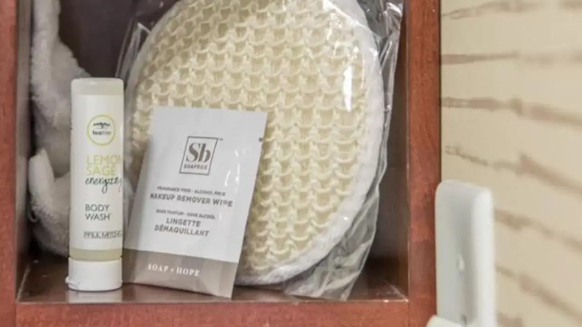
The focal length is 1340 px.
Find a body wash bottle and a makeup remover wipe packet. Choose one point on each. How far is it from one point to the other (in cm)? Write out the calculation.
Body wash bottle: pixel (97, 184), depth ≈ 47.9 cm
Makeup remover wipe packet: pixel (193, 199), depth ≈ 49.4 cm
Offset across the image ≈ 3.5 cm
Depth offset = 49.4 − 47.9 = 1.5 cm
Total distance = √(offset across the image² + depth offset²) = √(3.5² + 1.5²) = 3.8 cm
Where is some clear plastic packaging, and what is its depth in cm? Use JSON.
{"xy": [285, 73], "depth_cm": 49.6}
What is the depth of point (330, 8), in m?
0.497
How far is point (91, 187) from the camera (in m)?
0.479
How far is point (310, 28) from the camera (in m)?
0.497
